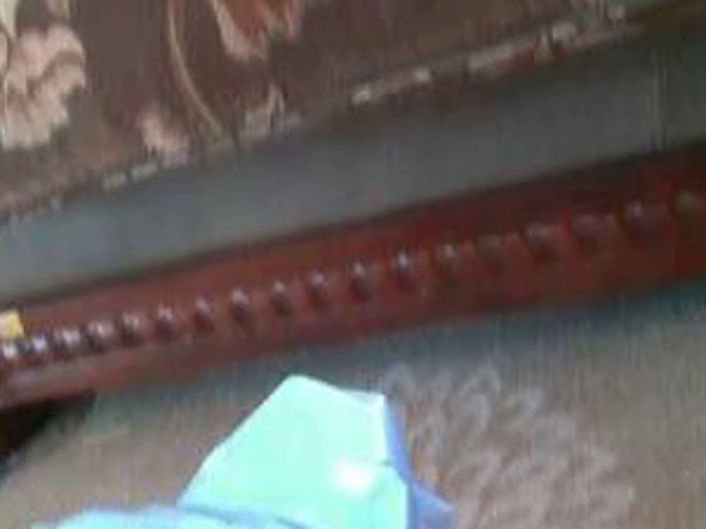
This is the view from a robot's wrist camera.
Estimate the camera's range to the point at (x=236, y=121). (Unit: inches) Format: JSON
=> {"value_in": 22.7}
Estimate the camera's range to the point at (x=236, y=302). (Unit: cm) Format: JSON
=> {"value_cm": 72.2}
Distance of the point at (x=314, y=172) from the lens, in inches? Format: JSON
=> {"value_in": 26.5}
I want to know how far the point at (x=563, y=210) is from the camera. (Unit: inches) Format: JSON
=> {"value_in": 25.0}
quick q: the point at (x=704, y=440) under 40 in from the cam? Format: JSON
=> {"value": true}
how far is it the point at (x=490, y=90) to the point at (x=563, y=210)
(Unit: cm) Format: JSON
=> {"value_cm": 9.6}
